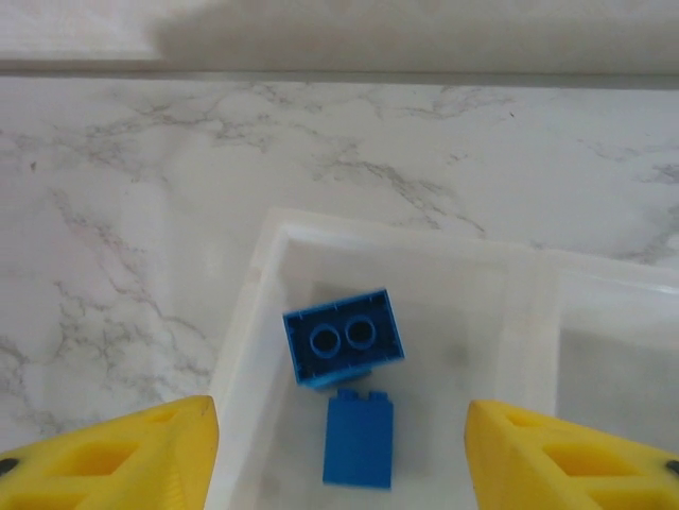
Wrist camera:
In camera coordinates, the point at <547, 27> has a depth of 28.3 cm.
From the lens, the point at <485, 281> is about 18.5 cm away.
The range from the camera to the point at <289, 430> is 23.2 cm.
